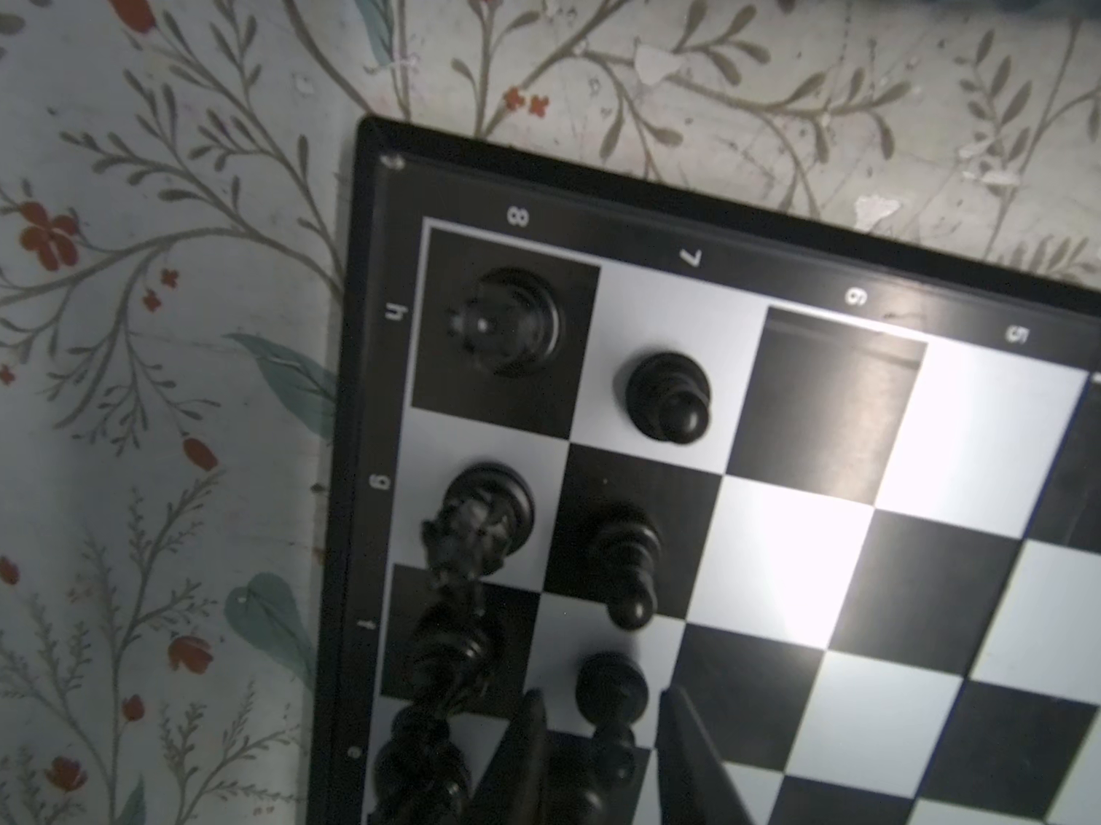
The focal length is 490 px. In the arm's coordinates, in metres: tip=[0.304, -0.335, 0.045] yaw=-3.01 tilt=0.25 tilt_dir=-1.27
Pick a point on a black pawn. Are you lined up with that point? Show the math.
Black pawn: at (609, 686)
Where the gripper would land: (597, 686)
Offset right in the image ≈ 0.003 m
Offset up in the image ≈ 0.001 m
Image right, in the arm's axes = (cos(yaw), sin(yaw)) = (cos(-3.01), sin(-3.01)) = (-0.991, -0.131)
Image up, in the arm's axes = (-sin(yaw), cos(yaw)) = (0.131, -0.991)
Move = offset right * image right + offset up * image up = 0.003 * (-0.991, -0.131) + 0.001 * (0.131, -0.991) = (-0.003, -0.001) m
New position = tip + move = (0.304, -0.335) + (-0.003, -0.001) = (0.301, -0.336) m
Distance to move = sqrt((-0.003)^2 + (-0.001)^2) = 0.003 m
Lined up (within 0.02 m)? 0.003 < 0.02, so yes
